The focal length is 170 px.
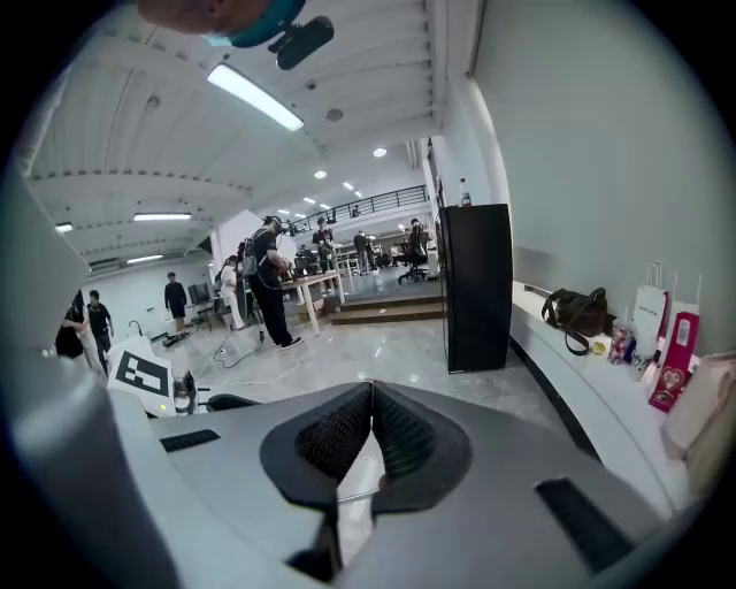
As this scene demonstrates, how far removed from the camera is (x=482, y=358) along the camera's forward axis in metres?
1.014

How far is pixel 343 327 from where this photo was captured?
2.375 metres

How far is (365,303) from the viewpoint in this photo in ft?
8.692

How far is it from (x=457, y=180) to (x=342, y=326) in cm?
263.5

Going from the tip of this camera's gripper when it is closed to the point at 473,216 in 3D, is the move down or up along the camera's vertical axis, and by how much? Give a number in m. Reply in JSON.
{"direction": "up", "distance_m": 0.498}

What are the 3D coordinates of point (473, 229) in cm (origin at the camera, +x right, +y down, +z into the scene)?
(55.5, -37.7, 85.3)

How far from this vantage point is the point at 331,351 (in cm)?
174.3

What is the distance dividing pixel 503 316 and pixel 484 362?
13.35 inches

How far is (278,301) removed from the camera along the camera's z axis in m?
1.840

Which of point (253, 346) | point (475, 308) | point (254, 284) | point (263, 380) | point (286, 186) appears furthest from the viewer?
point (286, 186)

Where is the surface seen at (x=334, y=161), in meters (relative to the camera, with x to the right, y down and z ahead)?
(-0.646, -2.286, 2.470)

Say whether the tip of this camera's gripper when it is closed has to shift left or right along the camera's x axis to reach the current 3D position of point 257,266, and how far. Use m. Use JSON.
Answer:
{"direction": "left", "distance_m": 1.201}

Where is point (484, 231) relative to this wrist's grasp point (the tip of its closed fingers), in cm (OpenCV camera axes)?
(62.6, -41.7, 73.1)

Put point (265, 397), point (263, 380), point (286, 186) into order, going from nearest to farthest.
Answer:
1. point (265, 397)
2. point (263, 380)
3. point (286, 186)

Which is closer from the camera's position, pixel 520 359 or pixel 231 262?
pixel 520 359

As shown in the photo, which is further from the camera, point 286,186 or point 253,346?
point 286,186

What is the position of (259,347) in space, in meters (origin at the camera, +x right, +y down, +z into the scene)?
(-1.543, 0.686, 2.096)

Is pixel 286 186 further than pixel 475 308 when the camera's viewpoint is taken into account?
Yes

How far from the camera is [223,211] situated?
10.478ft

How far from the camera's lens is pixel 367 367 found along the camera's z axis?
1.383 meters

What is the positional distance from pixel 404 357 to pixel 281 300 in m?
1.469

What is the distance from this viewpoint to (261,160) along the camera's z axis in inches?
84.18

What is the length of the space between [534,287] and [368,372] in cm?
142.2

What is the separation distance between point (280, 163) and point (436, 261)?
3.484 metres

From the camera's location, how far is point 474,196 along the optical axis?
1.576m

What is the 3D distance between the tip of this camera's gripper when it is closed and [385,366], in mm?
1345

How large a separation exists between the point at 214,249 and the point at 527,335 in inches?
234.98
